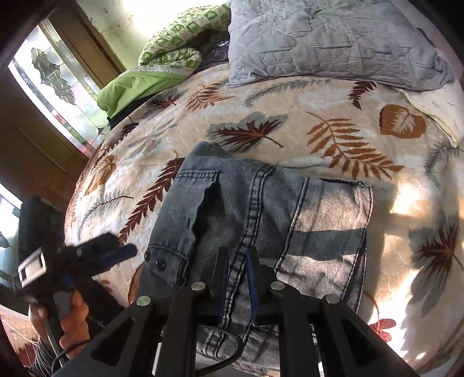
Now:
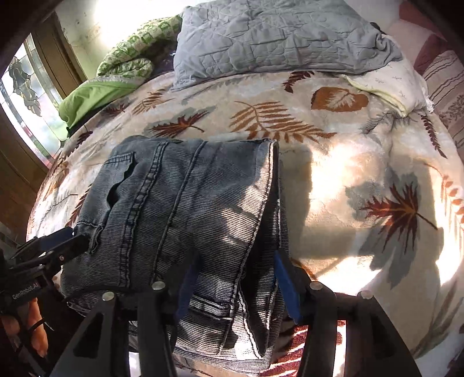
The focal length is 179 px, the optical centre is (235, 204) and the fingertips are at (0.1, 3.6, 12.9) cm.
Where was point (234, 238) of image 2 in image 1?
[334, 282]
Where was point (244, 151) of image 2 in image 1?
[346, 194]
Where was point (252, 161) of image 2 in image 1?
[353, 207]
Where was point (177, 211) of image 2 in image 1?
[285, 257]
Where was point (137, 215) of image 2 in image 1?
[245, 261]
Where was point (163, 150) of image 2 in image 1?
[263, 185]
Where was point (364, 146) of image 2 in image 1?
[427, 191]
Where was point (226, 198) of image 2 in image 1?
[331, 247]
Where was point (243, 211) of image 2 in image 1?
[343, 259]
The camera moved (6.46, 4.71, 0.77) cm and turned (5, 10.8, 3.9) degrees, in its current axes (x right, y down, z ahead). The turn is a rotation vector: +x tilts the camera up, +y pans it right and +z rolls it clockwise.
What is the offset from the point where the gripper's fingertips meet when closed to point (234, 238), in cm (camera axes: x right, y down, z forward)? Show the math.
Match in image 1: (334, 282)
Lens distortion: too large to triangulate
Depth by eye ≈ 12.1 cm
Right of the camera = (x - centre x) · depth / focal length = (234 - 235) · 12.1 / 179 = -0.1 cm
Down from the camera = (y - centre y) · depth / focal length = (238 - 204) · 12.1 / 179 = 2.3 cm
Offset = (right, down, depth) - fingertips = (-0.1, 2.3, 12.1) - (0.1, 3.6, 12.9) = (-0.2, -1.3, -0.8) cm
Between the fingers? maybe
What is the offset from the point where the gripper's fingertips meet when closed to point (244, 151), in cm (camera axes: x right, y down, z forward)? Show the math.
Match in image 1: (346, 194)
Lens distortion: too large to triangulate
Depth by eye ≈ 15.9 cm
Right of the camera ≈ 0.9 cm
Down from the camera ≈ -4.9 cm
Offset = (right, down, depth) - fingertips = (0.9, -4.9, 15.9) - (0.1, 3.6, 12.9) = (0.8, -8.5, 3.0) cm
Between the fingers? no
